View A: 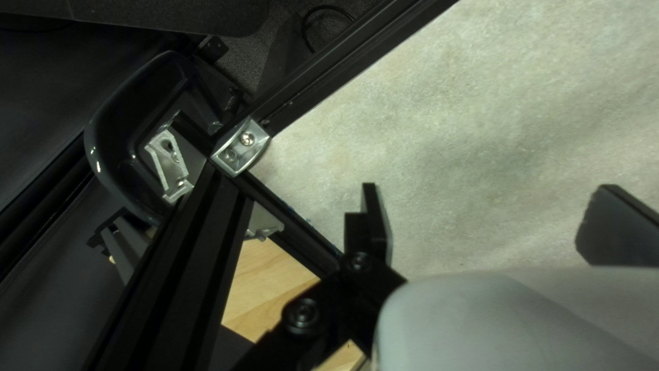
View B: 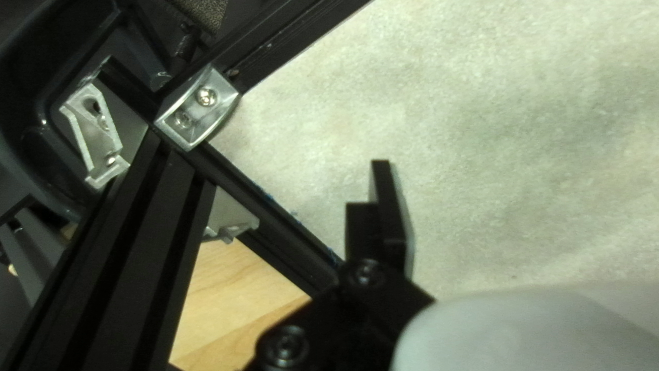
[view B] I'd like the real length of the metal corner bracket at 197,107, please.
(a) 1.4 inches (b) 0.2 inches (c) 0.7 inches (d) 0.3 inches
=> (a) 1.4 inches
